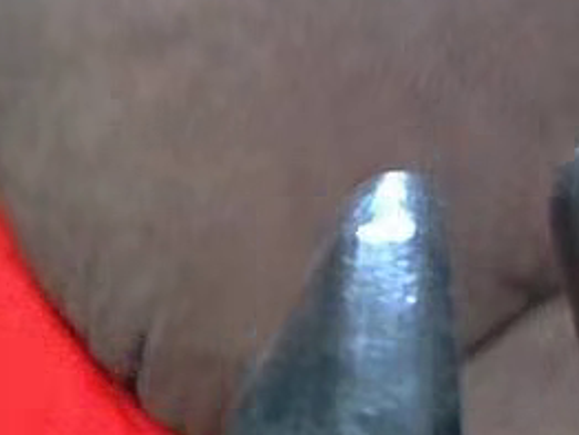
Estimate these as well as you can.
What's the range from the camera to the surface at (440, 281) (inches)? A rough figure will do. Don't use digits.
three inches
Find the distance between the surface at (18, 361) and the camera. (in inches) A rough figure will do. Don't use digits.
fourteen inches
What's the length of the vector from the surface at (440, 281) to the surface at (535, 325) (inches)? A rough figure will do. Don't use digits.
twelve inches
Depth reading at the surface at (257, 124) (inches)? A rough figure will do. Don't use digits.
thirteen inches
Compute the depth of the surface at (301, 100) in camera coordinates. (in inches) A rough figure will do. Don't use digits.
thirteen inches
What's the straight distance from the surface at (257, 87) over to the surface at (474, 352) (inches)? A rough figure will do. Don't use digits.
five inches
